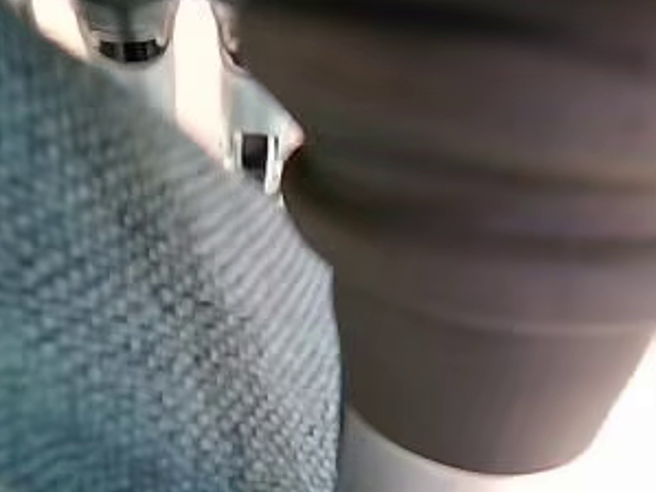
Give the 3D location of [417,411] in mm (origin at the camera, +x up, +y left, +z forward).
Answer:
(-17, -9, 68)

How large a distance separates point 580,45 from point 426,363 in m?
0.029

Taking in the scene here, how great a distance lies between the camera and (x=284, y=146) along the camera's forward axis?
13.4 centimetres

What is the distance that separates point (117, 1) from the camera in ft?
0.275

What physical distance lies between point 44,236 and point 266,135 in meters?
0.048

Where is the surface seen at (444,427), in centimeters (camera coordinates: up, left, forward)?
(-1.9, -1.2, 6.8)

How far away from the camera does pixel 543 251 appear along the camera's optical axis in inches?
2.34

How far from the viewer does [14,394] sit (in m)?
0.094

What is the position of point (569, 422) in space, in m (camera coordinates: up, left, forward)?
(-0.017, -0.024, 0.066)

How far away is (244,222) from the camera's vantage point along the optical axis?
11.9cm

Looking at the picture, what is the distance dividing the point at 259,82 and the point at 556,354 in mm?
38

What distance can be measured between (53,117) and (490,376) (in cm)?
8.5

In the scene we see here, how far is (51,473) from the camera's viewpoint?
0.089 m

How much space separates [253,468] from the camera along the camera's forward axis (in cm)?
9.4

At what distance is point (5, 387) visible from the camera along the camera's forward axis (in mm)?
93

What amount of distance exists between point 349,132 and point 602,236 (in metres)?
0.023

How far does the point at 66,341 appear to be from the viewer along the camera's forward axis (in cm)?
10.2

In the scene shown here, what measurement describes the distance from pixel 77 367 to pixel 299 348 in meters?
0.036
